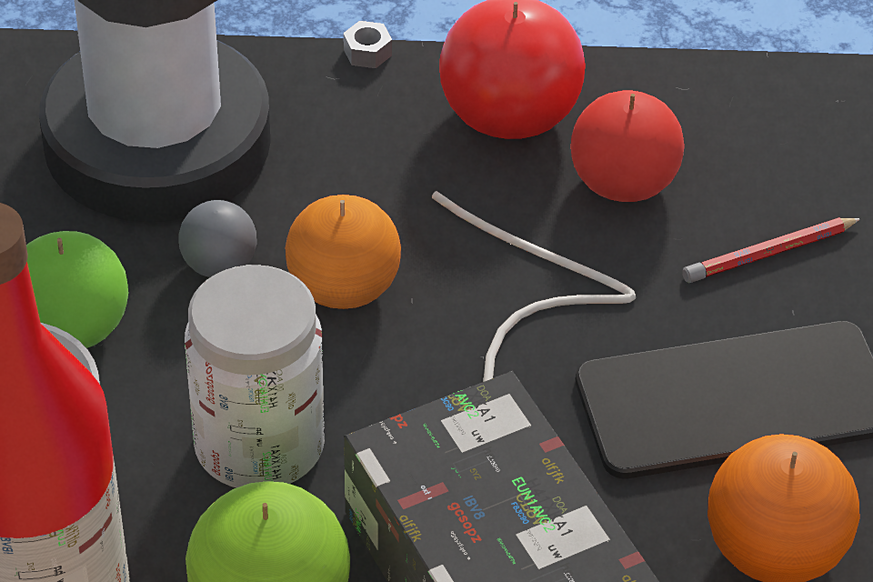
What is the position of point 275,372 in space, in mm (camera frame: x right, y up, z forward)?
(-78, -39, 1167)

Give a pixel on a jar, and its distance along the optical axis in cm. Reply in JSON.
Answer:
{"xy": [255, 376], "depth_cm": 116.5}

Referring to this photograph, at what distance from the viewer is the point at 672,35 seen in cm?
266.5

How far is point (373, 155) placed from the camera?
1.398 meters

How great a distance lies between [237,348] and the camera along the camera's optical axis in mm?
1156

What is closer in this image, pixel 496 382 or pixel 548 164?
pixel 496 382

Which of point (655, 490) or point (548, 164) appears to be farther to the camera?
point (548, 164)

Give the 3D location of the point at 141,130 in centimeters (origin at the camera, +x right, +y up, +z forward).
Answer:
(-16.4, 8.9, 134.0)

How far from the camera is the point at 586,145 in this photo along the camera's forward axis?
4.412 ft

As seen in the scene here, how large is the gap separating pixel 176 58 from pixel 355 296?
162 millimetres

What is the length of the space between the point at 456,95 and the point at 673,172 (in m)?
0.131

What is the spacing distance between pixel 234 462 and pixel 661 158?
0.306 meters

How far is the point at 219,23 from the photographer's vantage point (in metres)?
2.666

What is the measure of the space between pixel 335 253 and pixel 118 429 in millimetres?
147

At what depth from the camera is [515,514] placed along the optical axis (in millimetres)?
1147

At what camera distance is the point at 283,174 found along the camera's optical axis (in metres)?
1.386

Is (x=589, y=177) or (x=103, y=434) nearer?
(x=103, y=434)

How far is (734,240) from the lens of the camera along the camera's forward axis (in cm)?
135.8
